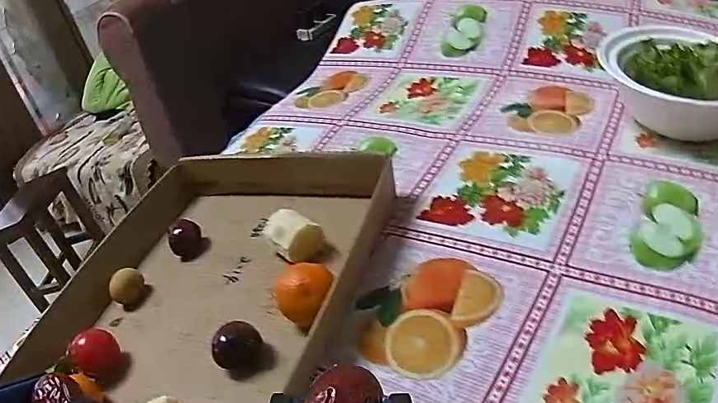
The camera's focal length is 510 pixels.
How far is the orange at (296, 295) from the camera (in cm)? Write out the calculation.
Physical span ≈ 3.5 cm
Edge pixels: (285, 316), (316, 263)
Span in pixels = √((316 - 285)² + (316 - 263)²) = 61 px
Distance = focal length · physical span / span in pixels = 510 · 3.5 / 61 = 29.3 cm
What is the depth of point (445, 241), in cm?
32.8
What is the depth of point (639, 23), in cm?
41.1
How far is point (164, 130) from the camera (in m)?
1.41
